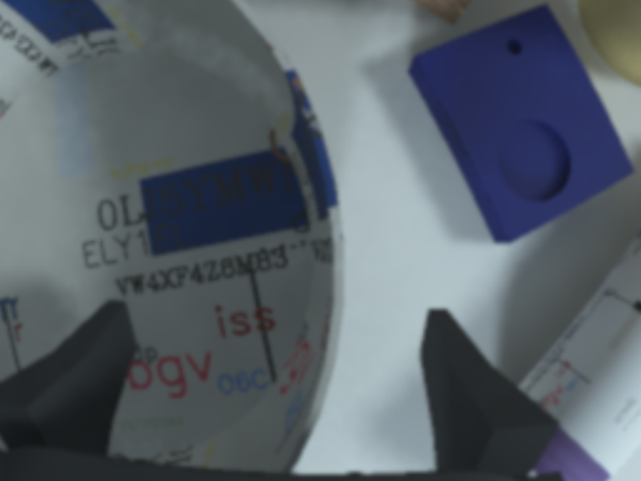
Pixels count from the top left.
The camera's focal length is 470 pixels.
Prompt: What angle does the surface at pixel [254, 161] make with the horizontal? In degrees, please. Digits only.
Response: 0

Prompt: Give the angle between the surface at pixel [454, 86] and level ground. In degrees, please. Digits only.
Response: 0

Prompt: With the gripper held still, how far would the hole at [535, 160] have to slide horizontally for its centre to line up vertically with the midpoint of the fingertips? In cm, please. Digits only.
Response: 10

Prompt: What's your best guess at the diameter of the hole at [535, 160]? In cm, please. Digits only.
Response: 3

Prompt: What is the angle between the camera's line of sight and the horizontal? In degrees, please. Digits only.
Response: 88

